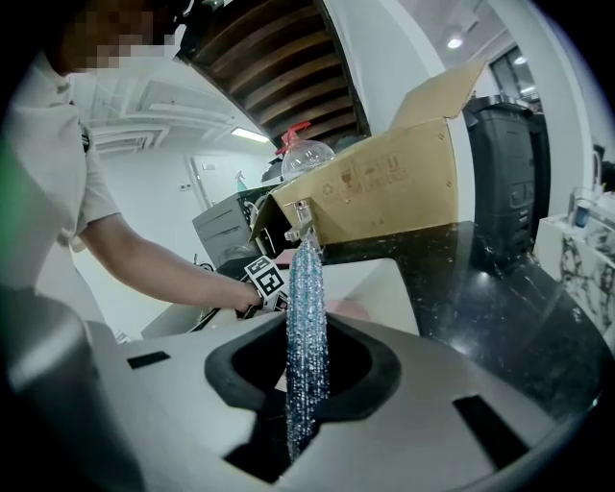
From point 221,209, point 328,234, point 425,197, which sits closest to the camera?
point 425,197

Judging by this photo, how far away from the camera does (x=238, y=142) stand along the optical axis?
9.228 ft

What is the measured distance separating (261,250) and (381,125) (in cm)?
165.3

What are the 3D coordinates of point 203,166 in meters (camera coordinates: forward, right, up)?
(2.067, -1.860, 1.359)

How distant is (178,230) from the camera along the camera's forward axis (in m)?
1.673

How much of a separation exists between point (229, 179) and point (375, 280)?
3.176m

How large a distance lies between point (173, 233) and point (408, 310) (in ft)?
8.198

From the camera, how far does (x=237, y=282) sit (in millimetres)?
310

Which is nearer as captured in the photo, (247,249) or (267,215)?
(267,215)

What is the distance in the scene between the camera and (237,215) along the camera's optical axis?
27.82 inches

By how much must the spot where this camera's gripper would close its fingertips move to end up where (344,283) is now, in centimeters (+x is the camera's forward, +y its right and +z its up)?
(20.1, 8.6, -3.6)

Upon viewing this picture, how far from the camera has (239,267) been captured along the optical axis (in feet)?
1.887

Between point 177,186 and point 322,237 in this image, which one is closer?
point 322,237

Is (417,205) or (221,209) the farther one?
(221,209)

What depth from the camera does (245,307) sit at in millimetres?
316

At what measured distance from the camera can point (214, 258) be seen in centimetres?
93.1

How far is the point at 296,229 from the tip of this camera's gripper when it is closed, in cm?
24.8

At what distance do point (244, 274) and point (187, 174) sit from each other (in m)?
2.499

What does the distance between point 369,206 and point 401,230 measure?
0.127 m

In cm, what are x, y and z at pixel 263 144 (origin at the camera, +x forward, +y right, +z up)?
(358.3, -126.8, 281.7)

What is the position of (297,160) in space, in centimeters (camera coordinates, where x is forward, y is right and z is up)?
(52.5, -4.3, 32.4)

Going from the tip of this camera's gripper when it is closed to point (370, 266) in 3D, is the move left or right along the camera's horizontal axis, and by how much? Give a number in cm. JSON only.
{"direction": "right", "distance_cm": 15.7}

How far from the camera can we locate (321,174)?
0.371m

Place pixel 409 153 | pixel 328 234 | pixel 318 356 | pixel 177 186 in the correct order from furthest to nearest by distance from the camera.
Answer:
pixel 177 186 > pixel 328 234 > pixel 409 153 > pixel 318 356

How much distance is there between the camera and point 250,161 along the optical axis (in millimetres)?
3141

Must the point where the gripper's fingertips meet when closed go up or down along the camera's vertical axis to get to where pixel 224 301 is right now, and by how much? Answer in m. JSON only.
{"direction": "down", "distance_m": 0.074}

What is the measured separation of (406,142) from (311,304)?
39.8 cm
